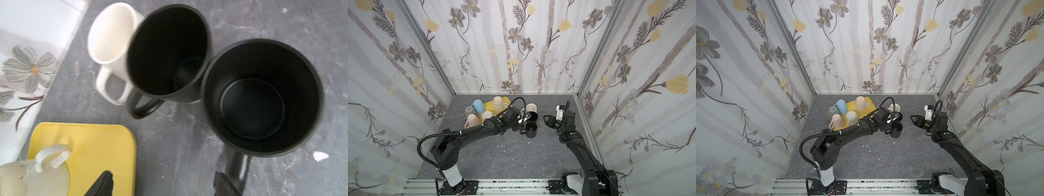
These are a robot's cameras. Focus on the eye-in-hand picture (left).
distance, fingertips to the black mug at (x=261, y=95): 161 millimeters.
